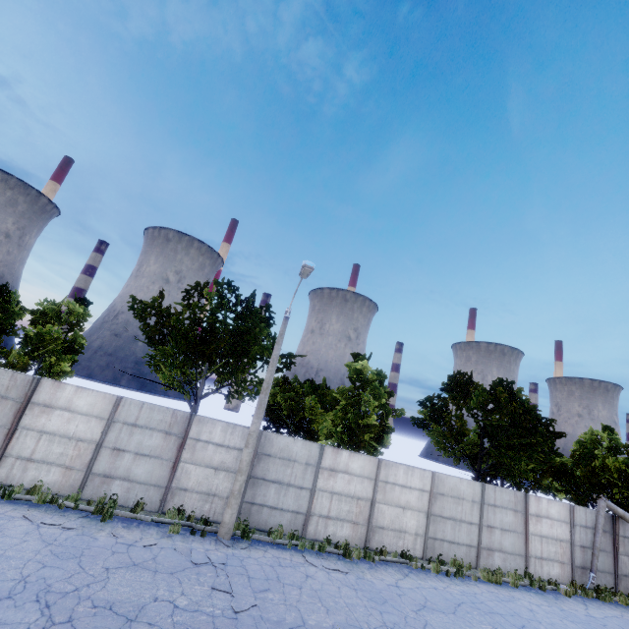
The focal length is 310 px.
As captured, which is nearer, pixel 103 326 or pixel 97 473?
pixel 97 473

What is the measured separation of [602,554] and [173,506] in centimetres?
2197

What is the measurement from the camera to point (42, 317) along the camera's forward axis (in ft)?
53.1

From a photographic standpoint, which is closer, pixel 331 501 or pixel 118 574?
pixel 118 574

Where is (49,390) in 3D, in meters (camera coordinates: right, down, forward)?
(-10.07, 2.89, 11.95)

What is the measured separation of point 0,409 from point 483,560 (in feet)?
70.1

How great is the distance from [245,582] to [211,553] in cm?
175

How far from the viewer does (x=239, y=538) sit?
38.0ft

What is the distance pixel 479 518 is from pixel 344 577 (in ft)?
27.7

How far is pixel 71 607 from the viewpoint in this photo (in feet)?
21.4

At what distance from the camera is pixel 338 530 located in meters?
13.6

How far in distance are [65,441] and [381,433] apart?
13549 mm

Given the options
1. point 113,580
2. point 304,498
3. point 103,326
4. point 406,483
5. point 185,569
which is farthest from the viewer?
point 103,326

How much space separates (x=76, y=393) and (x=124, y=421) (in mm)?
2080

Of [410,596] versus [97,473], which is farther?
[97,473]

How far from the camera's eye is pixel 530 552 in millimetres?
15719

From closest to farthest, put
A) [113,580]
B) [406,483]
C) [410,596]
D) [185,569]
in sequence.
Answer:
[113,580], [185,569], [410,596], [406,483]

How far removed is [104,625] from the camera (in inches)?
248

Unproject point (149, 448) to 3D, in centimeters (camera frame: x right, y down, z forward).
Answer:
(-649, 529, 1240)

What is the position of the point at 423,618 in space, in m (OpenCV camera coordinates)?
(3.28, 9.17, 9.48)

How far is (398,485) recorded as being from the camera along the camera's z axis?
1470cm

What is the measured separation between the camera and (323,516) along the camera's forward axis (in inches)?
532

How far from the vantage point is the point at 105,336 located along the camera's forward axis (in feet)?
252
